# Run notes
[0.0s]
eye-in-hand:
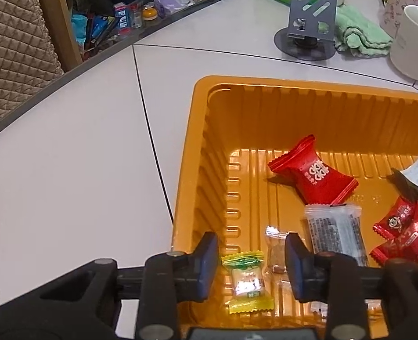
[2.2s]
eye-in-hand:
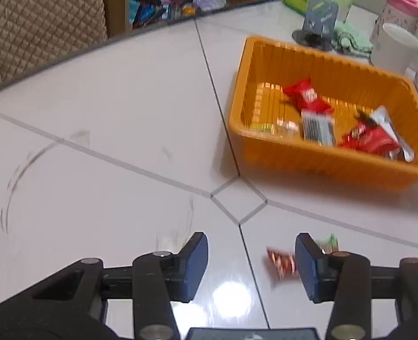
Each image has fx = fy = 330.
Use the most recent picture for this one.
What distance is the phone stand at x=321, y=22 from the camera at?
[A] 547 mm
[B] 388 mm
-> A
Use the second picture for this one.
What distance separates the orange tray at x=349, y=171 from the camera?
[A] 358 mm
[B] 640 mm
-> A
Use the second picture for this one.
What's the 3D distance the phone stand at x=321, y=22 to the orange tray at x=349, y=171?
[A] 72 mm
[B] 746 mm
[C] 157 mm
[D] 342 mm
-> D
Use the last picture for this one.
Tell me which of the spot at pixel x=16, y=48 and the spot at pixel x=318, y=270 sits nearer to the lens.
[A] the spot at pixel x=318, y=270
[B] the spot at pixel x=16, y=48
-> A
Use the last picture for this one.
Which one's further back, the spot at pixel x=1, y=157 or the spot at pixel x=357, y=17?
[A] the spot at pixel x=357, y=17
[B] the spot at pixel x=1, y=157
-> A
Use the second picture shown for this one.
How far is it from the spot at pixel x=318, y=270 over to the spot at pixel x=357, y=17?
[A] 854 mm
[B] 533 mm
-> A
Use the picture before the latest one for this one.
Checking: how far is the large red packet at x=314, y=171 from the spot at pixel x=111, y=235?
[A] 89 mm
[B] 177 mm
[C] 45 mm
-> B
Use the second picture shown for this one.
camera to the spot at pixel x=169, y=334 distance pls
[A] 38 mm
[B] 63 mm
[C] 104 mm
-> B
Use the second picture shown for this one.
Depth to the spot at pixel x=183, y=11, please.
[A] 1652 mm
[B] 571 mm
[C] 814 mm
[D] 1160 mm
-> D
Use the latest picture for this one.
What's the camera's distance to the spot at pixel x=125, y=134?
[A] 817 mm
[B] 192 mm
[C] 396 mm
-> C
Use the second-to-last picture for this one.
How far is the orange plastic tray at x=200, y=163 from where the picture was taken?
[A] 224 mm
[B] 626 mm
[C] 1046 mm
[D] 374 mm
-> A
